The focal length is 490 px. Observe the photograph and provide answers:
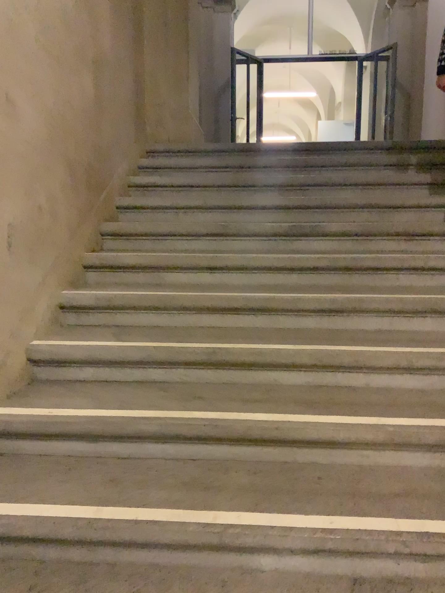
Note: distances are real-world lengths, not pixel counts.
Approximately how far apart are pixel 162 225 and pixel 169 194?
0.38 m

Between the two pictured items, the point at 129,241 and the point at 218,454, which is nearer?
the point at 218,454

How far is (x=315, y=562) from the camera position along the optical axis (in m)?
1.32

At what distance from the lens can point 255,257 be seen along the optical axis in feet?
8.48

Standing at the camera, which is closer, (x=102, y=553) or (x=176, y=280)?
(x=102, y=553)

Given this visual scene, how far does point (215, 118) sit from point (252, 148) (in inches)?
50.8

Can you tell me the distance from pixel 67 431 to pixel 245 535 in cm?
71

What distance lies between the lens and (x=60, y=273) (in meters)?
2.25

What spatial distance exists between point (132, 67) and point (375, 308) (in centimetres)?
242

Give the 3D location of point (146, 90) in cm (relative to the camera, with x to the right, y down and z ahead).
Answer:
(-56, -149, 367)

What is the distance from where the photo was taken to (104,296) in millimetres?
2322

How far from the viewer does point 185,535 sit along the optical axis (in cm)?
133

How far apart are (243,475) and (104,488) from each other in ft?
1.39

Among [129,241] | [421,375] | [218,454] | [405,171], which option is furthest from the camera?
[405,171]

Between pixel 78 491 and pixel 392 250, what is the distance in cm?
189

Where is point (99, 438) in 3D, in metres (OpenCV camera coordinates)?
(-0.42, 0.51, 1.69)

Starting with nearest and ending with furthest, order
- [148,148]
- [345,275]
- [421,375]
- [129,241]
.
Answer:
1. [421,375]
2. [345,275]
3. [129,241]
4. [148,148]

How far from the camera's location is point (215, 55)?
491 cm

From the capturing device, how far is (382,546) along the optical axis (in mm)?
1295

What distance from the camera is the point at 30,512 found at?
133 cm

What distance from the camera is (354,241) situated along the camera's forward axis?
2650mm

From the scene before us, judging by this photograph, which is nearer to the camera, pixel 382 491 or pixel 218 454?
pixel 382 491

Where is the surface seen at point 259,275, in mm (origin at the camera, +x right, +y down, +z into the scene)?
(189, -71, 2445)
